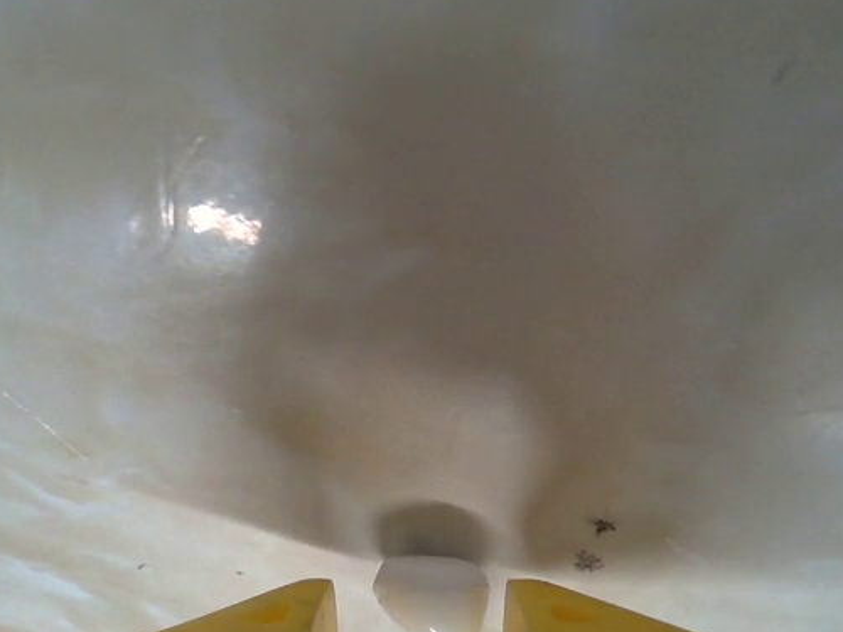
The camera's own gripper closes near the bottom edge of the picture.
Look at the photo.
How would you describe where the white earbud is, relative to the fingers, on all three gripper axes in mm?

right 2, up 2 and forward 1

